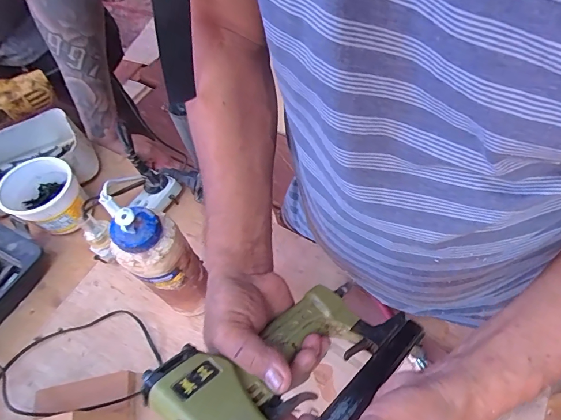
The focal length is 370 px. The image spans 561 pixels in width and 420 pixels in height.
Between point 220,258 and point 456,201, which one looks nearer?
point 456,201

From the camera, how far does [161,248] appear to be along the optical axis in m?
0.352

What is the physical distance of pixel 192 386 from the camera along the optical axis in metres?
0.253

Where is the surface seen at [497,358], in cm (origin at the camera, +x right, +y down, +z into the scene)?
(14.0, 9.5, 21.4)

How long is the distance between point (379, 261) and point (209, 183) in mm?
166

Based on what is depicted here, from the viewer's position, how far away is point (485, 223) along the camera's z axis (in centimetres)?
21.6

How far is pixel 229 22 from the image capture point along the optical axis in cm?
32.3

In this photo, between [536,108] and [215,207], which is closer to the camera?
[536,108]

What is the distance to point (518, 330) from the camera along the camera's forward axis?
0.221 metres

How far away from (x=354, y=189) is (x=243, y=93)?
158mm

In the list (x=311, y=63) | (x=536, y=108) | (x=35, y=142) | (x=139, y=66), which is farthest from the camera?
(x=139, y=66)

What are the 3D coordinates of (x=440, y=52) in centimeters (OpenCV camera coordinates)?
(7.5, -7.2, 16.7)

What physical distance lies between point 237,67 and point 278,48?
120mm

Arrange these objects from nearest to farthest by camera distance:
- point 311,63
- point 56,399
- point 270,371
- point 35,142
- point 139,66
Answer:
point 311,63, point 270,371, point 56,399, point 35,142, point 139,66

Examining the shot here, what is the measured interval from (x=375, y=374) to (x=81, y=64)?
23.84 inches

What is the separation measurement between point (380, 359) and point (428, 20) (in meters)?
0.245

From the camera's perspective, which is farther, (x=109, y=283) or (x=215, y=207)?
(x=109, y=283)

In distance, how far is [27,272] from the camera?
1.736ft

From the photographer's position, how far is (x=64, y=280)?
21.51 inches

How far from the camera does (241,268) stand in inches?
12.70

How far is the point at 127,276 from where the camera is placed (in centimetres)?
53.4

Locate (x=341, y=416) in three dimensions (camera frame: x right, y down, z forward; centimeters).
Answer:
(4.3, 14.6, 24.6)

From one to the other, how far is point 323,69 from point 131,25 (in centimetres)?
218.2
